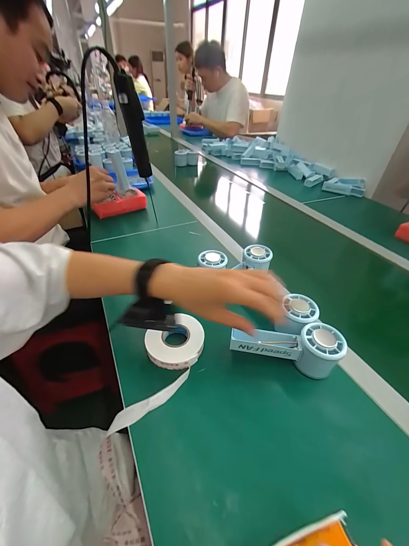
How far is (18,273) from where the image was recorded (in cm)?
27.6

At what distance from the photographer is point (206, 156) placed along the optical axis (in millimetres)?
1281

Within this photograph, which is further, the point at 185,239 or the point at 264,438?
the point at 185,239

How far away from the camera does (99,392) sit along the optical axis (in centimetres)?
96.7

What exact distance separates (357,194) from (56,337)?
1.191 metres

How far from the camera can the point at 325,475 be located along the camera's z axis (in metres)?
0.257

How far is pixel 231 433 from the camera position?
0.959 feet

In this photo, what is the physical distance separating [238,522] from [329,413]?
16.0 cm

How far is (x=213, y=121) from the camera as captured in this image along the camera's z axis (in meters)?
1.645

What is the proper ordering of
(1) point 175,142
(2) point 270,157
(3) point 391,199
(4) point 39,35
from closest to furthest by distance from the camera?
(4) point 39,35 < (3) point 391,199 < (2) point 270,157 < (1) point 175,142

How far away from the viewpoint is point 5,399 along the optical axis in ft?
0.883

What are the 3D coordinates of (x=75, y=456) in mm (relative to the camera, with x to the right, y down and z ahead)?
(-199, 282, 363)

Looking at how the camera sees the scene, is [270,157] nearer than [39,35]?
No

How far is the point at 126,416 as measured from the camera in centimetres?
29.0

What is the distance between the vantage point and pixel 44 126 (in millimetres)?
1010

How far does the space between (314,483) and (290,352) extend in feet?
0.455

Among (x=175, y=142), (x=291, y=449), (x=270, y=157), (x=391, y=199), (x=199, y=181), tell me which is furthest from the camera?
(x=199, y=181)

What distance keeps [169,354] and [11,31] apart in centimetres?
70.7

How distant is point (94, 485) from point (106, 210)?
602 mm

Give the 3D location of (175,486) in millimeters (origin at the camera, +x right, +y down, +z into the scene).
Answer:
(-30, 219, 243)

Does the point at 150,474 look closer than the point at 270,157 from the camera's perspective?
Yes

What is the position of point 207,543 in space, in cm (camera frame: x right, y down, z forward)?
(0.3, 24.5, 21.4)

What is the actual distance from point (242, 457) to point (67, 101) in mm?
1429
